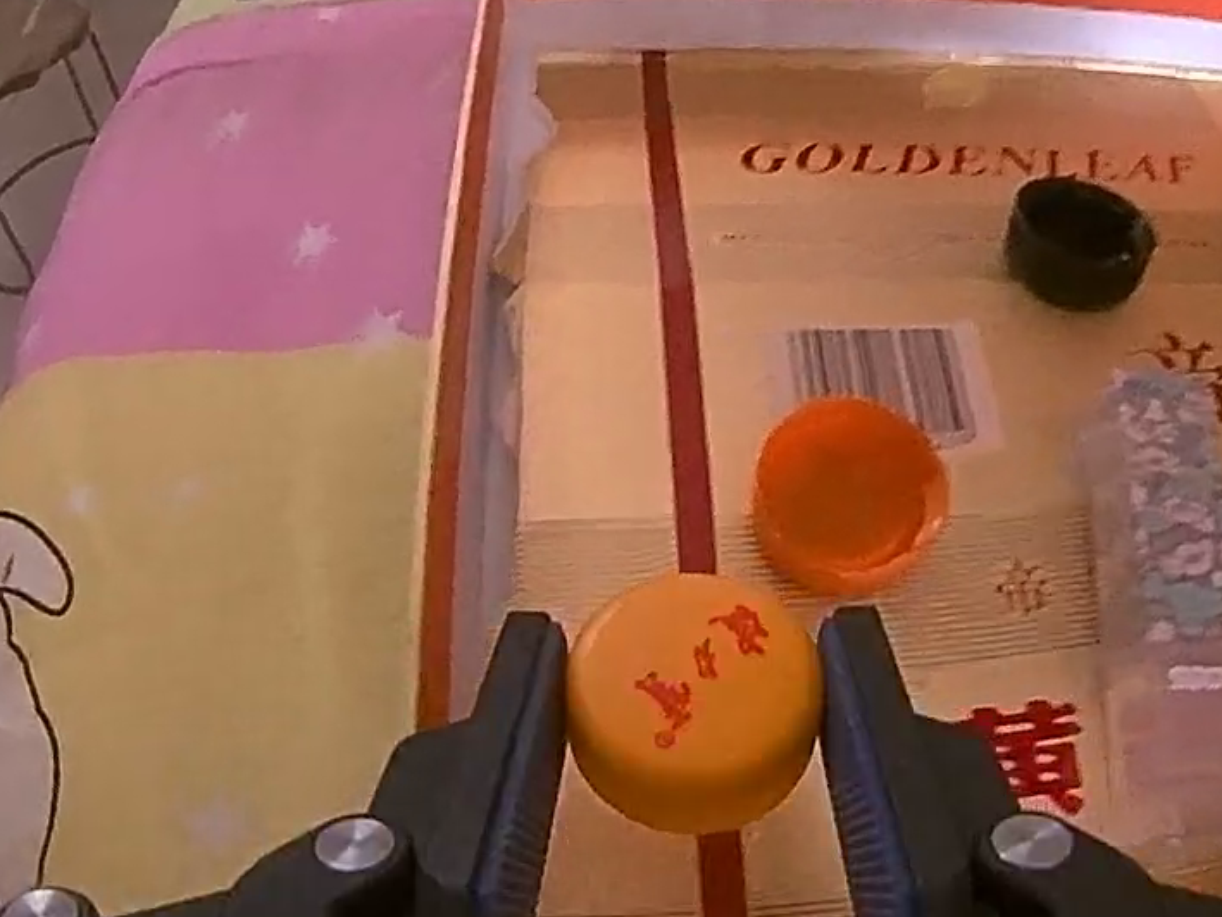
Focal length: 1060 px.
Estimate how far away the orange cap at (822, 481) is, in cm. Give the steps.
Real size ≈ 3.0 cm
Opposite edges: (764, 443), (923, 549)
Apparent size = √((923 − 764)² + (549 − 443)²) = 191 px
Depth = focal length × real size ÷ apparent size = 1060 × 3.0 ÷ 191 = 16.6 cm
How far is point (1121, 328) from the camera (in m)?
0.199
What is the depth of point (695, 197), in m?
0.219
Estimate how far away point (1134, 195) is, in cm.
22.9
